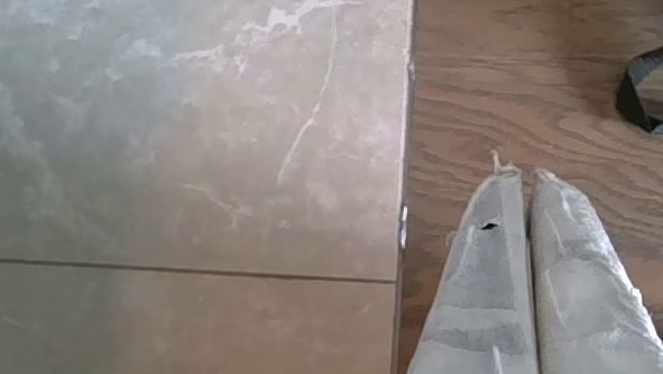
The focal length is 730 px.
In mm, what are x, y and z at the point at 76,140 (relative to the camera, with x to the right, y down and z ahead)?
(-207, -37, 655)

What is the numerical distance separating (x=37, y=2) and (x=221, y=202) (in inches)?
9.22

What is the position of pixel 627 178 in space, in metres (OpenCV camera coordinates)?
(0.248, -0.008, 0.574)

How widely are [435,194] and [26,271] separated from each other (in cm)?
34.8

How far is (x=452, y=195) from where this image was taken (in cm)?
59.9

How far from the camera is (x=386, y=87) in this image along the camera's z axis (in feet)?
2.026

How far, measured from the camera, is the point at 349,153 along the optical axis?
616 millimetres

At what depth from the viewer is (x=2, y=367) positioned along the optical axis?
0.650m

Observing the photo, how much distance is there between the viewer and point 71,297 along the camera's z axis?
642mm

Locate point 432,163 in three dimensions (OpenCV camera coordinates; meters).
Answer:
(0.088, -0.020, 0.606)

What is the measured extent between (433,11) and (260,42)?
0.148 metres

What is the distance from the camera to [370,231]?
1.985ft

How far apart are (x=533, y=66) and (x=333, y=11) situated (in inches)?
6.90

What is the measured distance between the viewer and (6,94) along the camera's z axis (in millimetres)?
671

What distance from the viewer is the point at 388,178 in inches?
23.96

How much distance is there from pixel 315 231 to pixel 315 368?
0.369ft

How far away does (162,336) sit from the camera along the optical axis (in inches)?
24.55

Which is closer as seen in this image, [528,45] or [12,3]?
[528,45]

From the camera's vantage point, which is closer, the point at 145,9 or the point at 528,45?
the point at 528,45

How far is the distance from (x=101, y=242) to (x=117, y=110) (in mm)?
111
